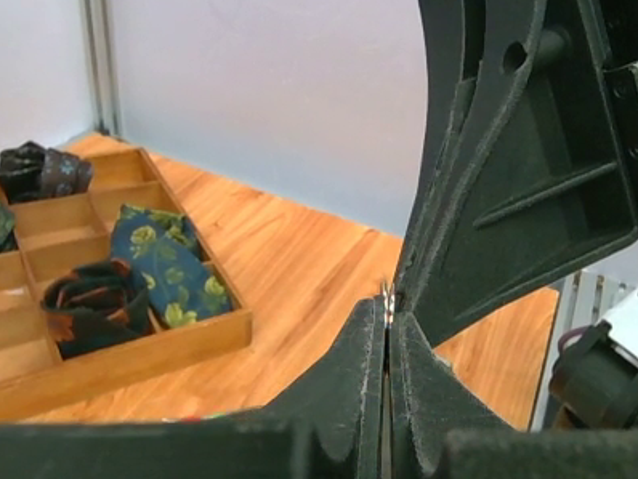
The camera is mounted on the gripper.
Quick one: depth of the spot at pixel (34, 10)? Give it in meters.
~0.839 m
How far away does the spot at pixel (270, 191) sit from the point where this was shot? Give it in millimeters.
~957 mm
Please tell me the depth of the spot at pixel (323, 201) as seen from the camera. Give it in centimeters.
~92.4 cm
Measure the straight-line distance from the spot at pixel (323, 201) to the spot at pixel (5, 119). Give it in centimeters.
~42.8 cm
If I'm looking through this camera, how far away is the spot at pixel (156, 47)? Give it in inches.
~36.1 in
